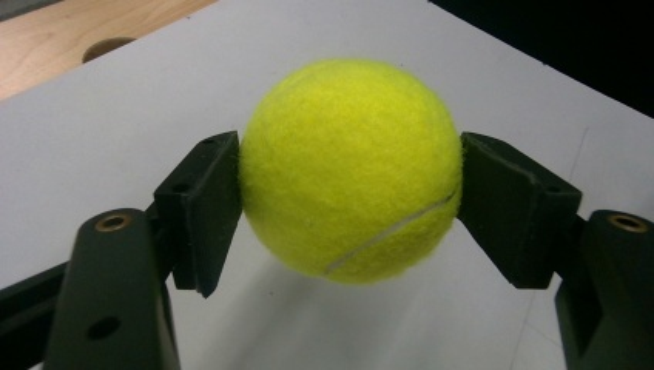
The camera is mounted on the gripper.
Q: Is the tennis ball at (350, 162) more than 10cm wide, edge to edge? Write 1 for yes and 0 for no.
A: 0
